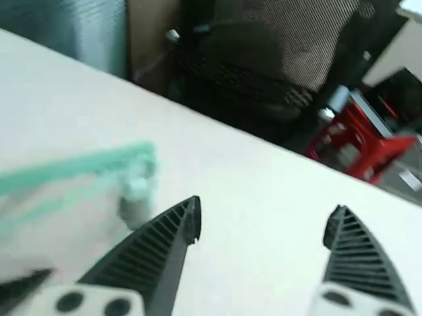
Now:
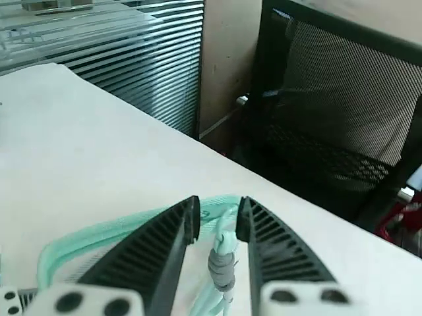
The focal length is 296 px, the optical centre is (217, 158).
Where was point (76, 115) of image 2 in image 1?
out of view
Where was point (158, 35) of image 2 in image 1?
out of view
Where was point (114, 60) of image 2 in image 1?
out of view
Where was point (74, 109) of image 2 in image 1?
out of view
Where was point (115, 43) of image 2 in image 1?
out of view
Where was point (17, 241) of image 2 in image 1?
out of view
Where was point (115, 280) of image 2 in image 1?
on the gripper
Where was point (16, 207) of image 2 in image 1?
out of view
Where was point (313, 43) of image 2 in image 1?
out of view
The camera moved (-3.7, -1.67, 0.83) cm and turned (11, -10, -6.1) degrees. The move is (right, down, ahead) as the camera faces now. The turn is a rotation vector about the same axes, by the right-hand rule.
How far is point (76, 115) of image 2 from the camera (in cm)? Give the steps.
Match in image 1: out of view, so can't triangulate
Depth by eye ≈ 55.3 cm
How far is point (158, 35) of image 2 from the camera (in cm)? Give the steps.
Match in image 1: out of view, so can't triangulate
Depth by eye ≈ 96.3 cm
